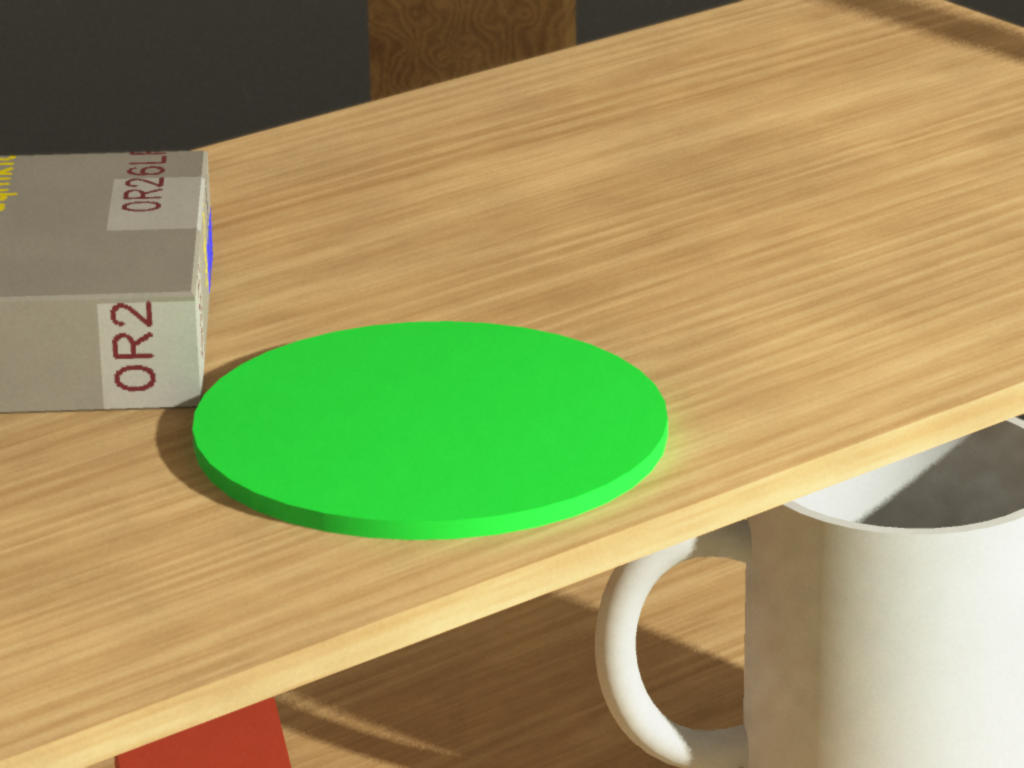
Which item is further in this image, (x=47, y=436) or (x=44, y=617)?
(x=47, y=436)

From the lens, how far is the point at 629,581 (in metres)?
0.861

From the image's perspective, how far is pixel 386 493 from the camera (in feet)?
2.311

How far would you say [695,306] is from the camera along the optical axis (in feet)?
2.614

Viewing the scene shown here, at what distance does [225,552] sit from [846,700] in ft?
0.683

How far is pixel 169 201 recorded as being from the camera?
0.786 metres

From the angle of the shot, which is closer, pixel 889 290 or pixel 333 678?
pixel 889 290

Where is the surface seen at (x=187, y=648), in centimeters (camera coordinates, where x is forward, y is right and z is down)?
(65.7, -5.9, 4.8)

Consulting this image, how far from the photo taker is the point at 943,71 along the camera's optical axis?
36.80 inches

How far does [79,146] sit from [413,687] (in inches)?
103.15

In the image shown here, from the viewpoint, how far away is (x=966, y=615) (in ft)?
2.738

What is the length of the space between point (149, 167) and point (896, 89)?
215 millimetres

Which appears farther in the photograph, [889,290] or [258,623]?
[889,290]

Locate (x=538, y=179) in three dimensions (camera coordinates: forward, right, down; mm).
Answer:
(868, 6, -49)

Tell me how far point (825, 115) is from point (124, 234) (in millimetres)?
214

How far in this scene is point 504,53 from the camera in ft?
11.480

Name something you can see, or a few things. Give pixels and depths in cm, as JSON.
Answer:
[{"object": "coaster", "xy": [430, 430], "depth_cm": 73.1}]

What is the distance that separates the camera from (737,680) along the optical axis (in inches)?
38.05
